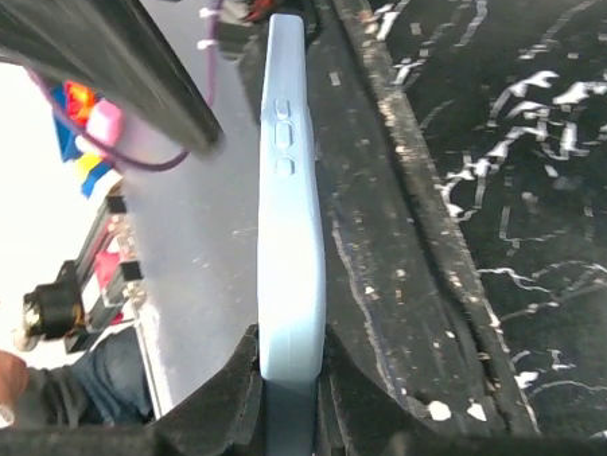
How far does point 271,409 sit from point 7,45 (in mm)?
100

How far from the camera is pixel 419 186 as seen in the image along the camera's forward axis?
33.6cm

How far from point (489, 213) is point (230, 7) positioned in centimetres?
32.4

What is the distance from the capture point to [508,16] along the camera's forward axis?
273 millimetres

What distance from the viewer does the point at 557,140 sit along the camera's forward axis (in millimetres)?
255

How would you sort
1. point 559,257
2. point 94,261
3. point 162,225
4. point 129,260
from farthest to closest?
point 94,261, point 129,260, point 162,225, point 559,257

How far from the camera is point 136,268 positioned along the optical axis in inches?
30.46

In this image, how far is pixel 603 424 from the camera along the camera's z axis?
24.1cm

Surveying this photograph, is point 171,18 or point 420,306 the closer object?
point 420,306

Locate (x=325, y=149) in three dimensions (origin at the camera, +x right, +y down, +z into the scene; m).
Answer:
(0.016, -0.058, 0.402)

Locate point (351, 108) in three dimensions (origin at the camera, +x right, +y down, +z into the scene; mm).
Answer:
(34, -83, 377)

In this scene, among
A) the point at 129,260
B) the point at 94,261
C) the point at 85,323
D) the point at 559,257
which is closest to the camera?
the point at 559,257

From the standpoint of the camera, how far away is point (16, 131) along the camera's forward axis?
2.255m

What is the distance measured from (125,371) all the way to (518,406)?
0.780 m

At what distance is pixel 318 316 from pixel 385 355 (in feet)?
0.910

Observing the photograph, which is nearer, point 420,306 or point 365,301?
point 420,306

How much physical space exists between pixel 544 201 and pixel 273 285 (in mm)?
206

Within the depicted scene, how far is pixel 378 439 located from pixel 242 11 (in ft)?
1.509

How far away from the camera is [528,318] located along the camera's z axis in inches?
10.67

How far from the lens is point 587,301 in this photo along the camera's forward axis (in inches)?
9.68

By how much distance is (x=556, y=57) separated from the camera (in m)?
0.254

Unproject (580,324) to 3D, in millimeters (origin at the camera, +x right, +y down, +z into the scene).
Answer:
(133, 46, 249)
